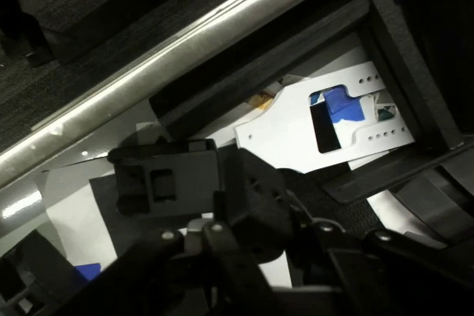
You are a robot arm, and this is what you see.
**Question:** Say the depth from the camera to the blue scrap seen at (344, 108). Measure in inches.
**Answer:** 10.2 in

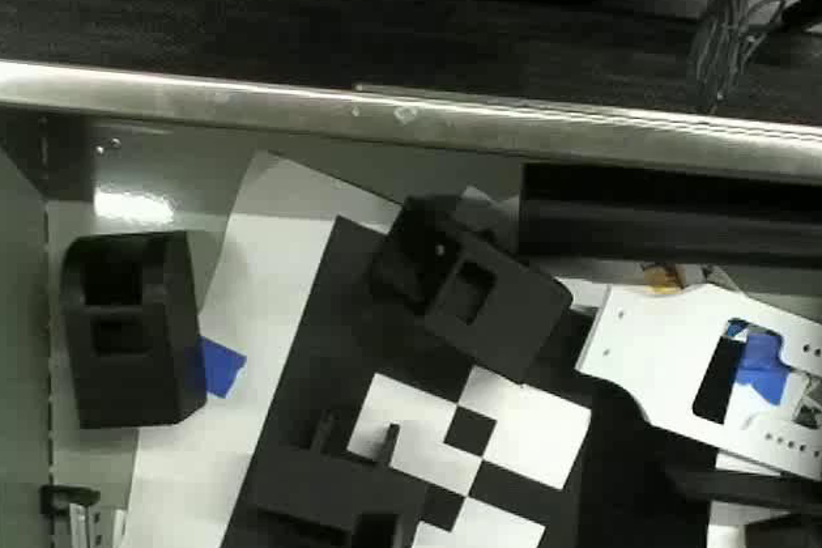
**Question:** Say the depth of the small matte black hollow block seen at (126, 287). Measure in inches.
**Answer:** 16.2 in

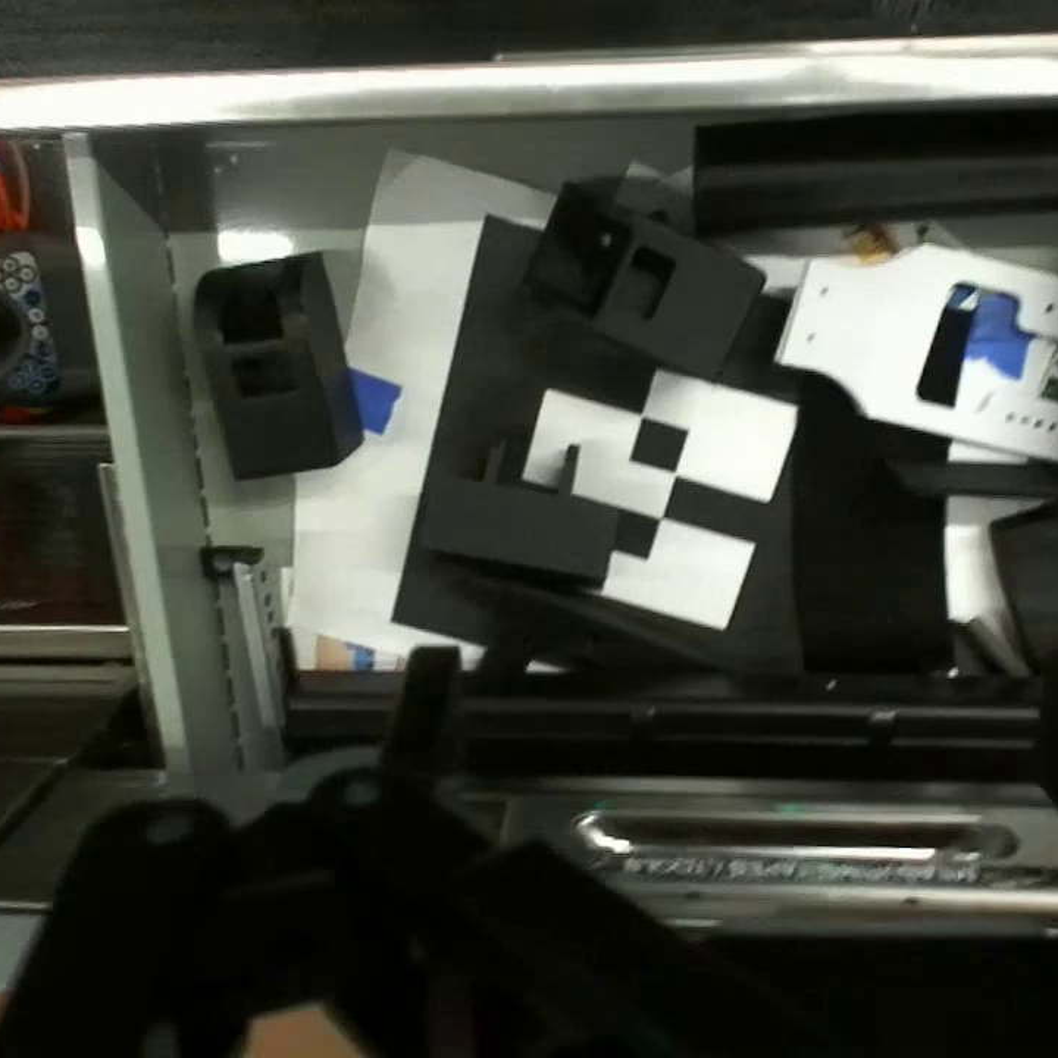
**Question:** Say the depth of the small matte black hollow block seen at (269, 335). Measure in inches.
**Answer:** 16.4 in

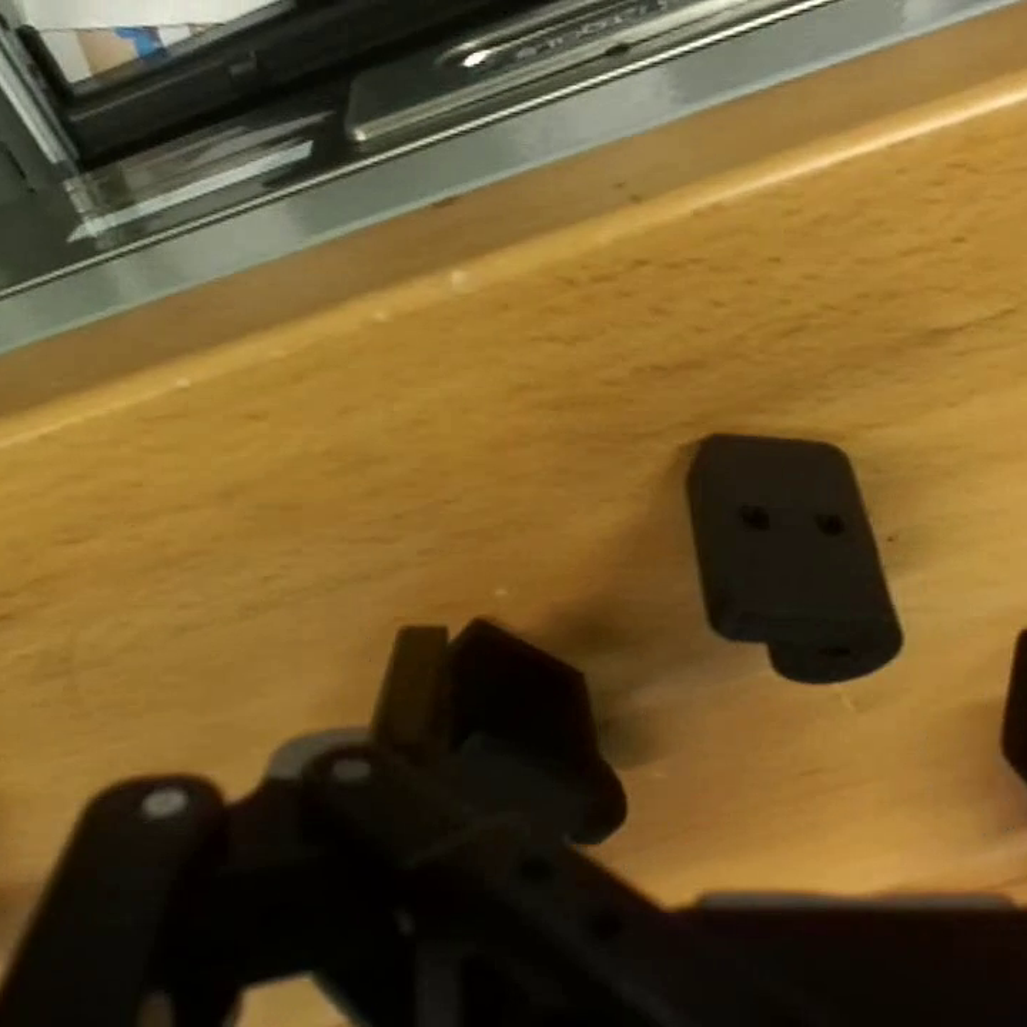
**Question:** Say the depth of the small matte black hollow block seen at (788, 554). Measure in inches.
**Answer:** 7.2 in

